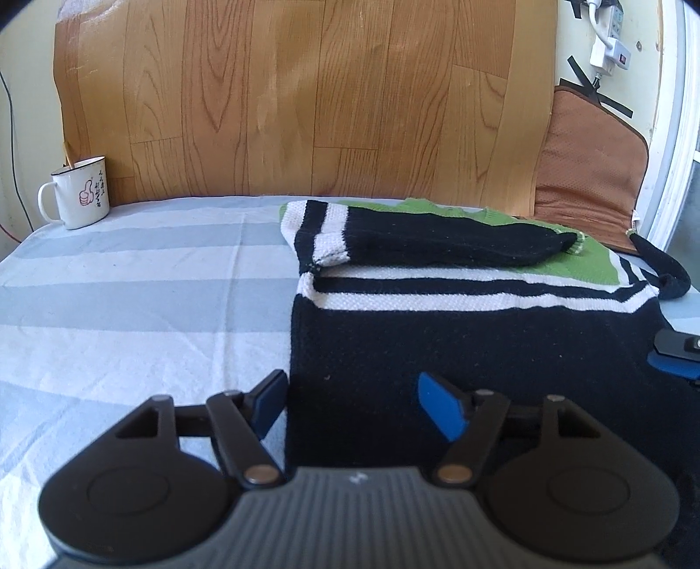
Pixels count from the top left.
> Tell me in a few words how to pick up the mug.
Grip the handle, keep it upright
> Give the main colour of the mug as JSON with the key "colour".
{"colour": "white"}
> Is it more than 0.9 m from the camera to the brown cushion near (586, 175)? (yes/no)
No.
> For the spot at pixel (507, 199) and the wooden board near (306, 110), which is farther from the camera?
The spot at pixel (507, 199).
> Can you tell how far the spot at pixel (535, 53) is from the camera, in m? Round it.
0.32 m.
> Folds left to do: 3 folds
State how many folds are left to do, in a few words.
3 folds
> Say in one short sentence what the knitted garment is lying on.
The knitted garment is lying on a striped sheet.
